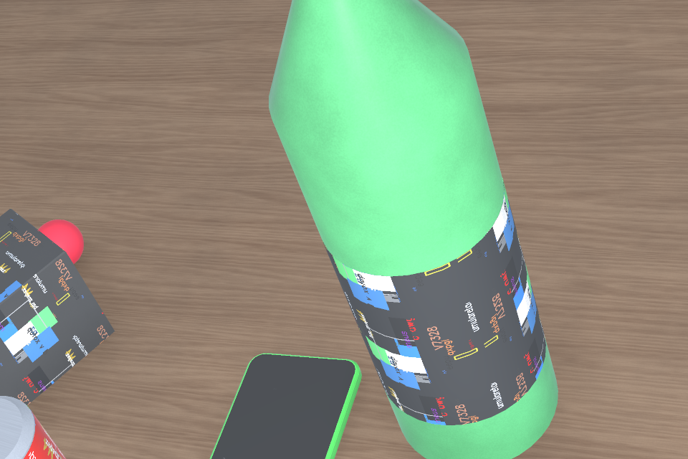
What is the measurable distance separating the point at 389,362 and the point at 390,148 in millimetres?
150

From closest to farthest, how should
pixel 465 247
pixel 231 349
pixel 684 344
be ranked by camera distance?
pixel 465 247 < pixel 684 344 < pixel 231 349

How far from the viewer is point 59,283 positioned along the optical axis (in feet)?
2.652

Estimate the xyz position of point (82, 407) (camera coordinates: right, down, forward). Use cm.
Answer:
(-15.6, 10.6, 81.8)

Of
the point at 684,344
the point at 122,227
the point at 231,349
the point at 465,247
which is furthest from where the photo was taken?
the point at 122,227

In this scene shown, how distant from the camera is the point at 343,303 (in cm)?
81.8

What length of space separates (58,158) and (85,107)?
2.07 inches

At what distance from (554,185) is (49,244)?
0.999 feet

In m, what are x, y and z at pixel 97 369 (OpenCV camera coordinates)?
(-0.150, 0.085, 0.836)

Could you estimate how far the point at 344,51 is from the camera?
0.541m

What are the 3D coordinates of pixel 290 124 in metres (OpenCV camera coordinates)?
(-0.022, -0.043, 0.567)

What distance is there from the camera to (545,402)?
709 millimetres

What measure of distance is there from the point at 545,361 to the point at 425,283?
0.399 feet

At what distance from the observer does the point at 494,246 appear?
61.9 centimetres

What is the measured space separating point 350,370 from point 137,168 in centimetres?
26.7

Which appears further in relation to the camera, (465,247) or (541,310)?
(541,310)

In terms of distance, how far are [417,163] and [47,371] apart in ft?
1.173

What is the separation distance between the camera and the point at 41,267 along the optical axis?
79.7 centimetres

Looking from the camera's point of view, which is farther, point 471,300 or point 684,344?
point 684,344

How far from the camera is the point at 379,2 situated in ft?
1.774

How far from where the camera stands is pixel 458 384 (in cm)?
66.3

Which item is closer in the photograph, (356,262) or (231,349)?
(356,262)

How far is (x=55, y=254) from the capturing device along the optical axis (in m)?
0.801
